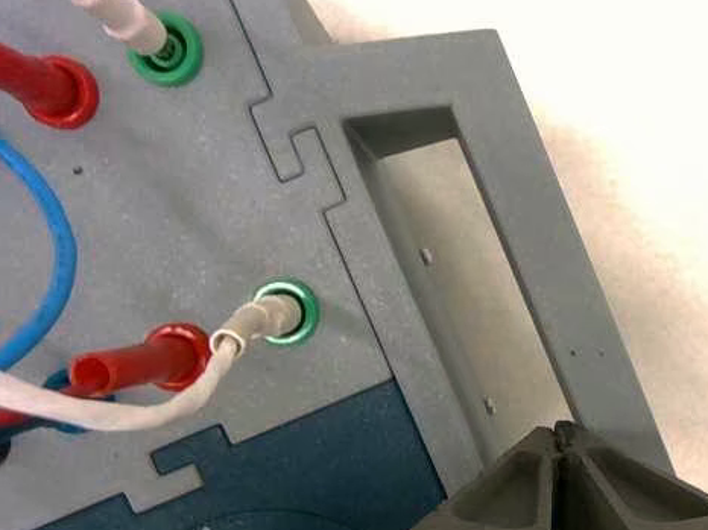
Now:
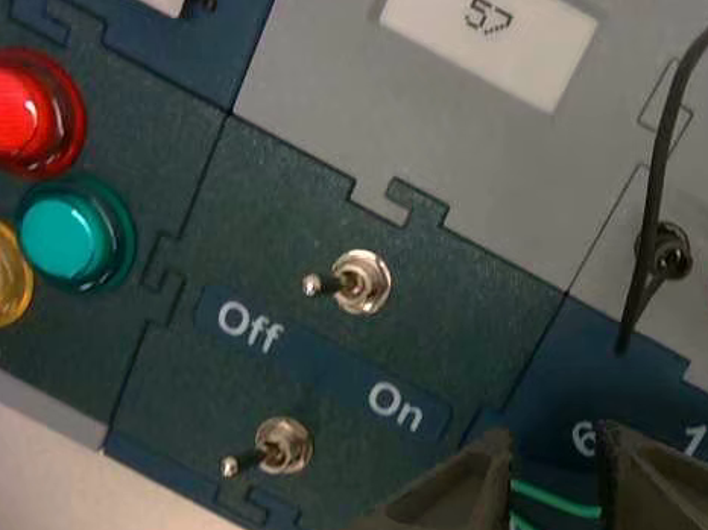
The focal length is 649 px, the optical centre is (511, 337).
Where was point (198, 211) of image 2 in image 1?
out of view
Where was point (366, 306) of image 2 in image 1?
out of view
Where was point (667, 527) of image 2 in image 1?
on the gripper
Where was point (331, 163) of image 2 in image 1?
out of view
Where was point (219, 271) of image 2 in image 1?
out of view
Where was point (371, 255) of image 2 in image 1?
out of view
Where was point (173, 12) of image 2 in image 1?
out of view
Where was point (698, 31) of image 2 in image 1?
out of view
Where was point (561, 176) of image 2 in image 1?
out of view
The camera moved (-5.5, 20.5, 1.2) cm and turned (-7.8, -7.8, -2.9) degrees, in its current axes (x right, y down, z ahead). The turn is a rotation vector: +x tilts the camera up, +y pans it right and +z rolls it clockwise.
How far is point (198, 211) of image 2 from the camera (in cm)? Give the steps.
In image 1: out of view, so can't triangulate
Depth by eye: about 17.5 cm
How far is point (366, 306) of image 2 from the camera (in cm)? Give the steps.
In image 1: out of view, so can't triangulate
Depth by eye: about 17.3 cm
